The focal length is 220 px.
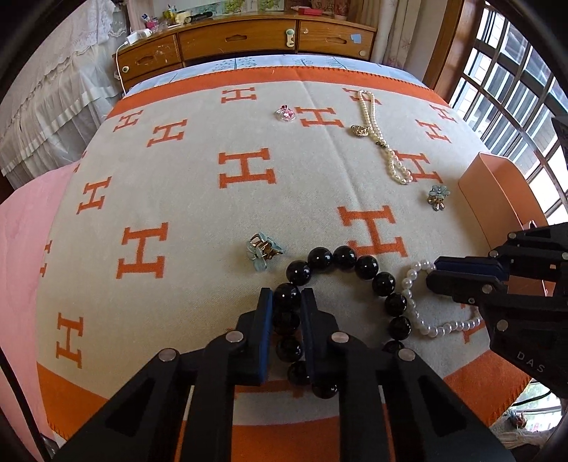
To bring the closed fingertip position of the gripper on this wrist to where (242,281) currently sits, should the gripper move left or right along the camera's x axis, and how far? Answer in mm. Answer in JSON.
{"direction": "left", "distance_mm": 25}

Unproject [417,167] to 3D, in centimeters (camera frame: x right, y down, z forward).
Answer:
(13.9, -7.6, 18.5)

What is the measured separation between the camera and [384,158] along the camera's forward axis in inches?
7.34

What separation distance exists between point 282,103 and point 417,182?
17.7 centimetres

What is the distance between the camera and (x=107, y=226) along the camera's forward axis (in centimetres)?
14.9

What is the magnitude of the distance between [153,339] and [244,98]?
275mm

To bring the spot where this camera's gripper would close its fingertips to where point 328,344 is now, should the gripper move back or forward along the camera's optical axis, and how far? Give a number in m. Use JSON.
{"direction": "back", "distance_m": 0.054}

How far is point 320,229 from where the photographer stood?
0.492 ft

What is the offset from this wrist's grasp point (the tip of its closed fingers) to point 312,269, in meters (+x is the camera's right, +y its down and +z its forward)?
(0.019, -0.017, 0.004)

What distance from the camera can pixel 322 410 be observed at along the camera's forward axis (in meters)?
0.098

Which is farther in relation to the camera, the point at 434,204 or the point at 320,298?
the point at 434,204

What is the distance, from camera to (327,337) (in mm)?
81

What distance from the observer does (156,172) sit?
0.175m

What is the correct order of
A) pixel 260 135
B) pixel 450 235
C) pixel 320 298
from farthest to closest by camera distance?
pixel 260 135 > pixel 450 235 > pixel 320 298

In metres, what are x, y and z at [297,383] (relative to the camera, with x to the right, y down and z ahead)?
(0.008, 0.076, 0.098)

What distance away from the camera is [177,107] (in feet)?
0.755

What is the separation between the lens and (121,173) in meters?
0.177

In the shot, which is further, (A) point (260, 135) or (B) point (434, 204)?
(A) point (260, 135)

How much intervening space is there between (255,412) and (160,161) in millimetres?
223

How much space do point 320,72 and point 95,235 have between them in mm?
390

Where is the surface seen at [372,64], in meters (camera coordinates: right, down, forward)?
(0.209, -0.411, 0.351)

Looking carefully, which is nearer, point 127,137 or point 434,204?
point 434,204

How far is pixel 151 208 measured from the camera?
0.514 feet

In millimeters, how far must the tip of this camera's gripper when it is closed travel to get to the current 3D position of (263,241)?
36

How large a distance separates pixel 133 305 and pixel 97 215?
107 mm

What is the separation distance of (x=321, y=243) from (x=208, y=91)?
0.892 feet

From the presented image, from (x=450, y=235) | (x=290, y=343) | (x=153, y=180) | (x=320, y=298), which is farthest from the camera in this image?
(x=153, y=180)
